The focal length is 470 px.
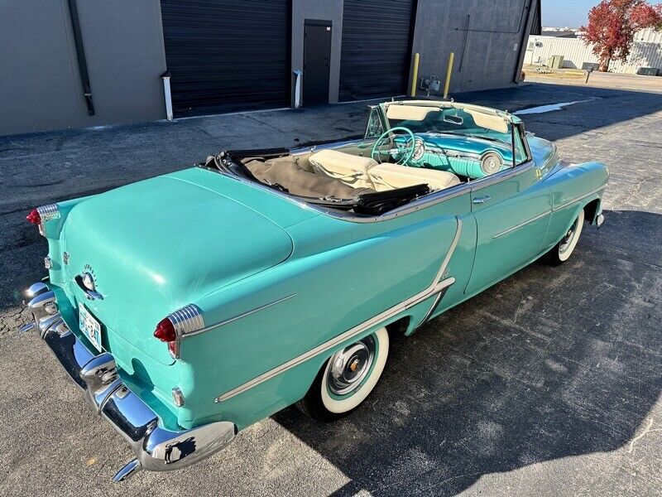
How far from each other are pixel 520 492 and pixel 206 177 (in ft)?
8.27

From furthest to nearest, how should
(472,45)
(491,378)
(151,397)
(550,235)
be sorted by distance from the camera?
(472,45) → (550,235) → (491,378) → (151,397)

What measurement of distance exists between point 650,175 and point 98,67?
10.2m

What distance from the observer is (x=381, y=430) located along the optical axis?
8.68 feet

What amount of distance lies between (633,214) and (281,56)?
29.0 feet

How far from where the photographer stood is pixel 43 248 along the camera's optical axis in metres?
4.43

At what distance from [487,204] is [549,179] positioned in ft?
3.51

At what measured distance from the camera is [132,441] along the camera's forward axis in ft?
6.25

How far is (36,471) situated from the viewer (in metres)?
2.28

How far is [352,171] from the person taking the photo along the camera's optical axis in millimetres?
3414

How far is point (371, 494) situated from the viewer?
2.27m

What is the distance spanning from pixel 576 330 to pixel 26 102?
9298 millimetres

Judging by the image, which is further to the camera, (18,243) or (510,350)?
(18,243)

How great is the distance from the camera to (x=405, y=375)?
3084 mm

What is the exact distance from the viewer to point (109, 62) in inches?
356

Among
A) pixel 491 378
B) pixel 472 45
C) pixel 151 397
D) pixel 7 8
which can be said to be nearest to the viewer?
pixel 151 397

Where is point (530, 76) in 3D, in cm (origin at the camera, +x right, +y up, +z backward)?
(1138, 978, -2672)

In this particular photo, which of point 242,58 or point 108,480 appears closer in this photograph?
point 108,480

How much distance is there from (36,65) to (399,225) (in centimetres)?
848

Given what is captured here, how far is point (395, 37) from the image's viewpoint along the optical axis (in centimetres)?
1461

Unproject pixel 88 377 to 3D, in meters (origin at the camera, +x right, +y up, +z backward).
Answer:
(-1.09, -0.58, -2.11)

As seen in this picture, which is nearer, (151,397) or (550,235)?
(151,397)

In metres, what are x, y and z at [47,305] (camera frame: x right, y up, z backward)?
(-1.59, -0.32, -2.64)
